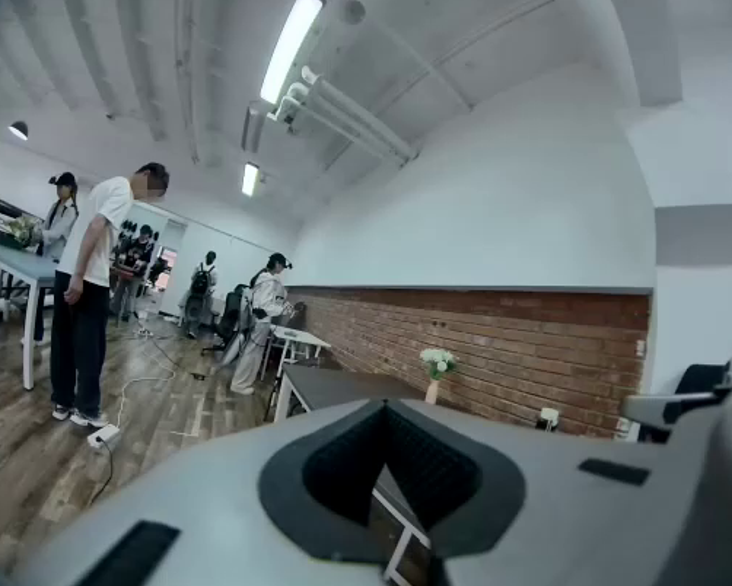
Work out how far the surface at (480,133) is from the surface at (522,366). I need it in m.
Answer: My estimate is 1.596 m.
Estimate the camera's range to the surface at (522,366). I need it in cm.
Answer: About 87.4 cm.
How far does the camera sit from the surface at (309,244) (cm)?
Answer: About 398.8 cm from the camera.
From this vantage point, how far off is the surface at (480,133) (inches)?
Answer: 50.5 in or so.
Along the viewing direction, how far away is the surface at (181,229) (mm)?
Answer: That's 3787 mm.
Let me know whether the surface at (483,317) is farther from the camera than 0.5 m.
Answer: Yes.
